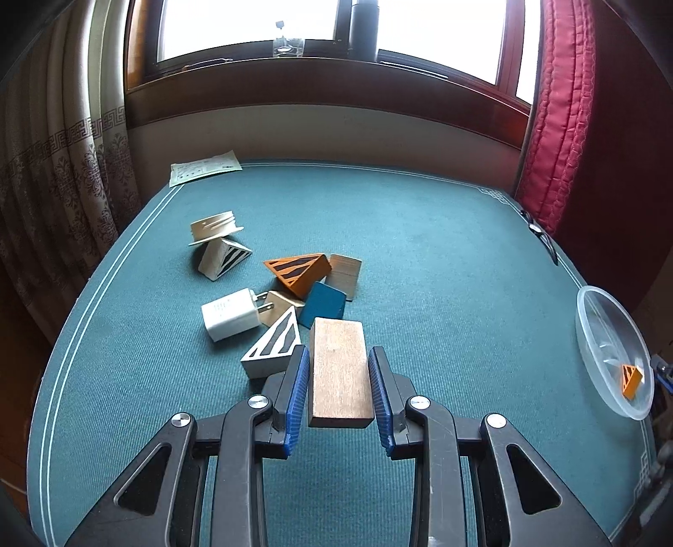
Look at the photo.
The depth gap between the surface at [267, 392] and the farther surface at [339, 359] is three centimetres.
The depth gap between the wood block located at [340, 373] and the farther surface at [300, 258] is eleven centimetres.
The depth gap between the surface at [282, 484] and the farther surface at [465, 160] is forty-two centimetres.
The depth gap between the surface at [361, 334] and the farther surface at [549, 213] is twenty-eight centimetres.
